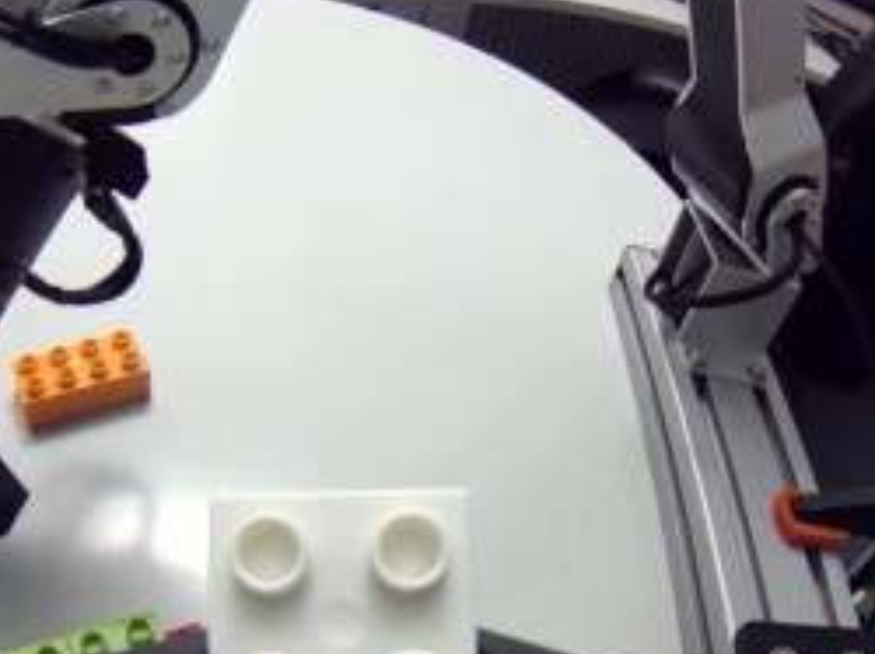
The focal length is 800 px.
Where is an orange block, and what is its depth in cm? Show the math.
Location: (82, 375)
Edges: (18, 396), (146, 360)
Size in pixels = √((146 - 18)² + (396 - 360)²) = 133 px
Physical size ≈ 6.3 cm
Depth = focal length × physical size / size in pixels = 800 × 6.3 / 133 = 37.9 cm
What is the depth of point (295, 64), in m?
0.681
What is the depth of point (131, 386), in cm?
37.0
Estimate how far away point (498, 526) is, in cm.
35.8
